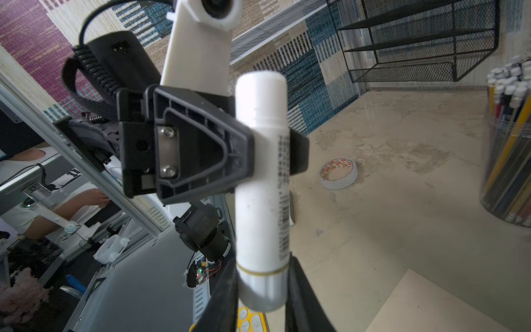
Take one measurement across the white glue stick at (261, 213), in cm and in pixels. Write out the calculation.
Physical size ~ 9.2 cm
Edges: (261, 71), (262, 311)
Size in the image = sqrt((262 - 261)**2 + (311 - 71)**2) = 240 px
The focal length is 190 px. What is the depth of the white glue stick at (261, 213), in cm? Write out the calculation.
Distance = focal length * physical size / size in the image = 190 * 9.2 / 240 = 7.3 cm
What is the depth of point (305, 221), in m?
0.43
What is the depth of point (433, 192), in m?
0.34
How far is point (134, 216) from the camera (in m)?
0.67
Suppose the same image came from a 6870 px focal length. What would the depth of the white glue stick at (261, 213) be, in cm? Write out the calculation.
Distance = focal length * physical size / size in the image = 6870 * 9.2 / 240 = 263.3 cm
